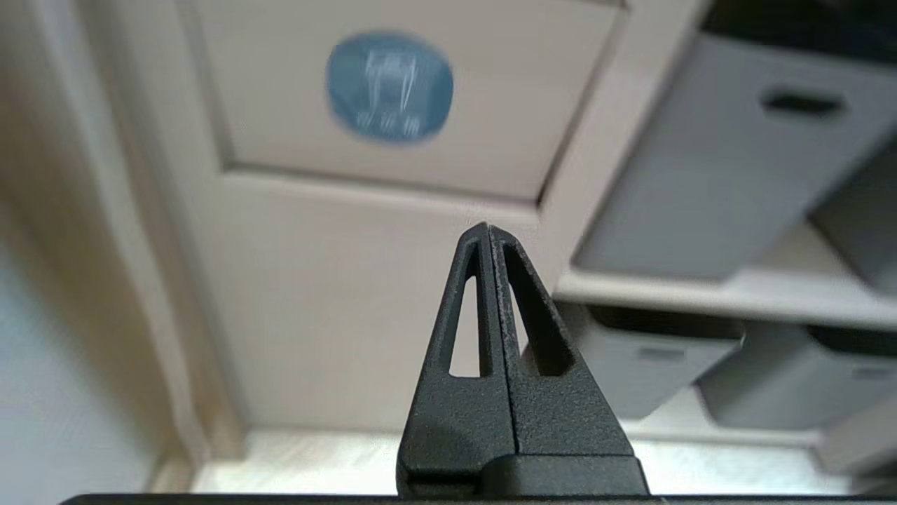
Could you estimate how far the blue sticker seen at (390,86) is from the camera?
1: 55.6 centimetres 2: 36.7 centimetres 3: 24.2 centimetres
2
Does the blue sticker seen at (390,86) measure less than 24 centimetres from side to side?
1: Yes 2: No
1
